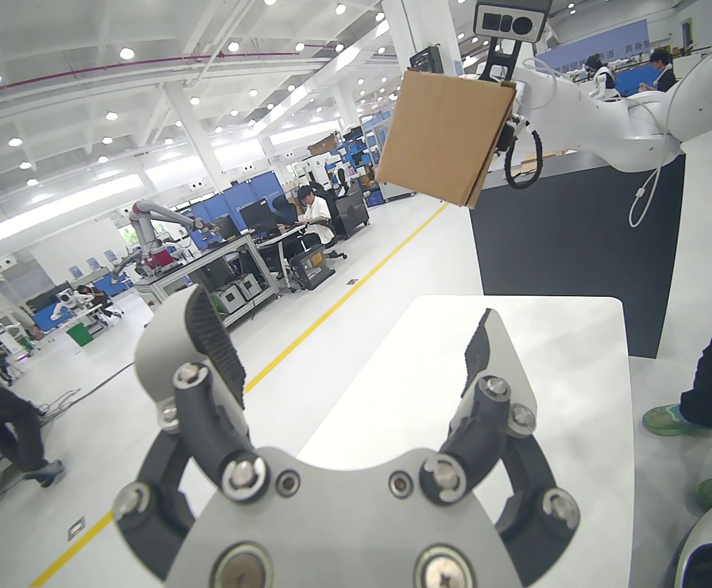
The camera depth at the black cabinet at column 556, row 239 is 1.08 m.
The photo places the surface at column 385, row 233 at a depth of 4.21 m.
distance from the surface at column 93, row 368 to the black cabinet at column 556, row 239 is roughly 5.71 m
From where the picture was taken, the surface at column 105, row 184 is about 6.00 m away.
